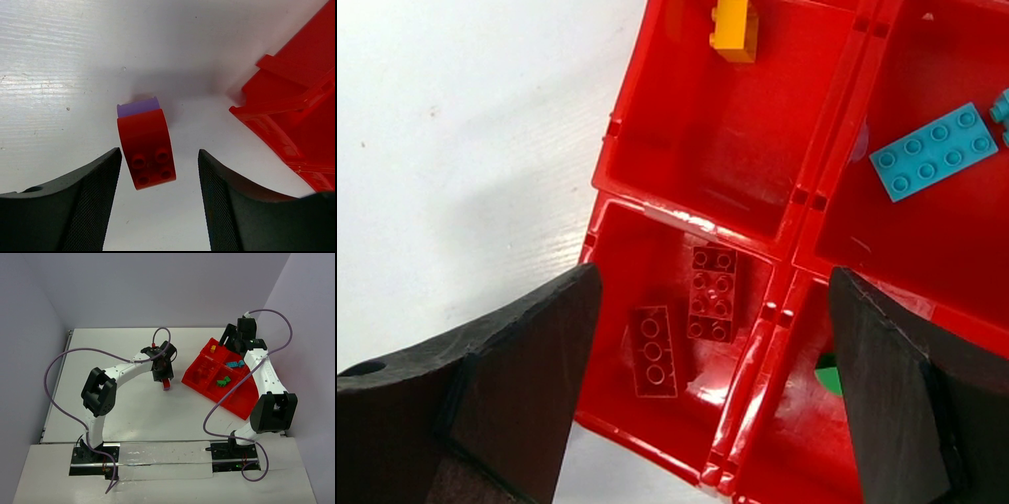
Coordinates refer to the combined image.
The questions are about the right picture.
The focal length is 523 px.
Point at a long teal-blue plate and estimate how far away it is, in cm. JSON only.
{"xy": [935, 150], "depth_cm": 29.5}
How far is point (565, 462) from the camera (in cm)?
40.3
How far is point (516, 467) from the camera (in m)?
0.094
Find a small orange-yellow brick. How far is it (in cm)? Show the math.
Pixel: (734, 27)
Edge pixels: (713, 29), (757, 29)
Apparent span = 757 - 713 = 44 px
True span: about 2.8 cm
Distance from the camera = focal length * true span / apparent span = 523 * 2.8 / 44 = 33.3 cm
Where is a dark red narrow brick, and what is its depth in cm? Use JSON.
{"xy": [651, 351], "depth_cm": 36.1}
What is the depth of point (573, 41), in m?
0.381
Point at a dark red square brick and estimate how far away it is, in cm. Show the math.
Pixel: (713, 292)
Edge pixels: (689, 292), (734, 295)
Apparent span = sqrt((734 - 689)^2 + (295 - 292)^2) = 45 px
True span: about 3.1 cm
Distance from the camera = focal length * true span / apparent span = 523 * 3.1 / 45 = 36.0 cm
